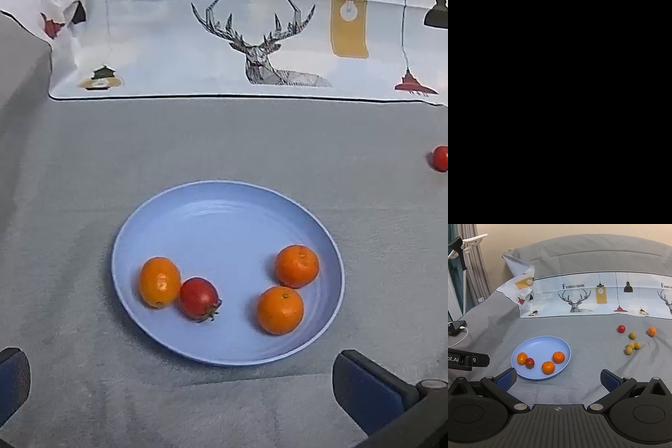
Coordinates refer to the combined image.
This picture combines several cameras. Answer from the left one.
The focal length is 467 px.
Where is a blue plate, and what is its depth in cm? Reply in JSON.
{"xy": [230, 211], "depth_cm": 44.3}
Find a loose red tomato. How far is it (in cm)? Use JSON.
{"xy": [442, 158], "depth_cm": 50.2}
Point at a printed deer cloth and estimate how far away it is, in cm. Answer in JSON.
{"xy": [324, 29], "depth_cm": 65.8}
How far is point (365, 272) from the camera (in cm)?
41.1
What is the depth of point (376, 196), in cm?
47.8
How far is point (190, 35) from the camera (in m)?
0.67
